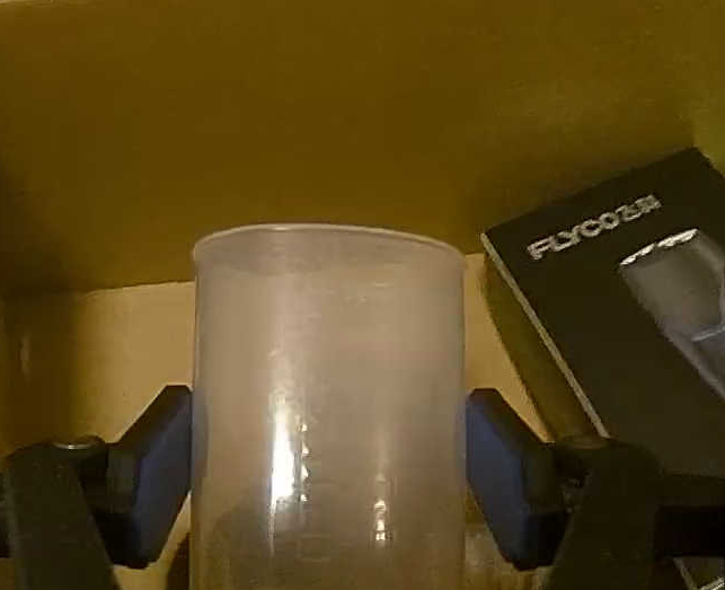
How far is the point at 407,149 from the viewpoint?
23.0 centimetres

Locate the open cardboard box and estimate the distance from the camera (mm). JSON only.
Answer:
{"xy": [246, 117], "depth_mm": 206}

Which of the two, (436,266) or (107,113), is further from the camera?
(107,113)

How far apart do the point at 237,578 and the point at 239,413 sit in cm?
2.7

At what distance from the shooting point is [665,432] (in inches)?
7.71

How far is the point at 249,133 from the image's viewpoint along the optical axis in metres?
0.211

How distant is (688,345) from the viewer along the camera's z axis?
210 millimetres

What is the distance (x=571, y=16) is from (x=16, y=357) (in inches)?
7.55

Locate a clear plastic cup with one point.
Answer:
(327,422)

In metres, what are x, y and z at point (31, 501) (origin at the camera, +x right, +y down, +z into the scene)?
(-0.036, 0.024, 0.087)

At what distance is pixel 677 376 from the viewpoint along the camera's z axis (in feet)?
0.675

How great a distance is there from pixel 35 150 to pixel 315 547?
5.04 inches

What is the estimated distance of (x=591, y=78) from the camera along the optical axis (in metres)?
0.215

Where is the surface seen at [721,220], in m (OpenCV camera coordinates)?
(0.106, -0.020, 0.233)

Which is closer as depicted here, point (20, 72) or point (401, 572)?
point (401, 572)

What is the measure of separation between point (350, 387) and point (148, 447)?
1.40 inches

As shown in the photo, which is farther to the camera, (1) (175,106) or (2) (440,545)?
(1) (175,106)

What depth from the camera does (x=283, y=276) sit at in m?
0.143

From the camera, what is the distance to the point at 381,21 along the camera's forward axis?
0.606ft
